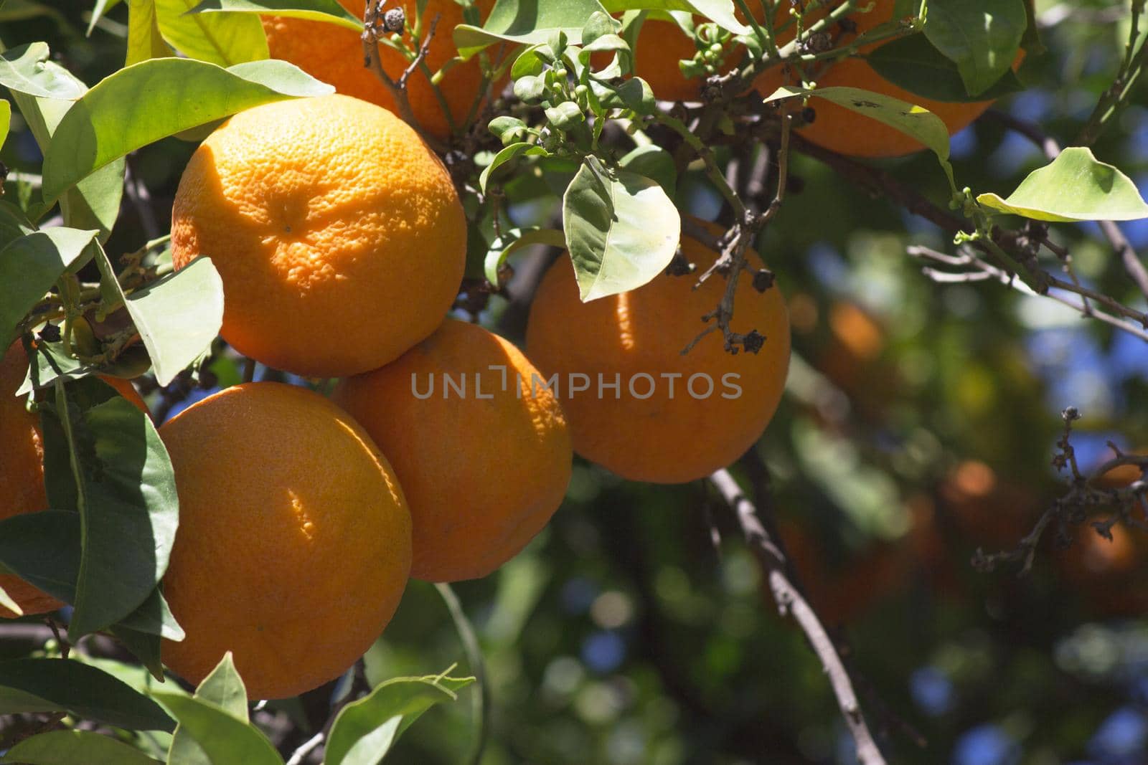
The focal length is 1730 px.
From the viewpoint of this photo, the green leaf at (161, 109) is 0.44 m away.
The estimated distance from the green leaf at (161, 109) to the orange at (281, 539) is 0.11 m.
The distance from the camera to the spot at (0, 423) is 0.44 m.
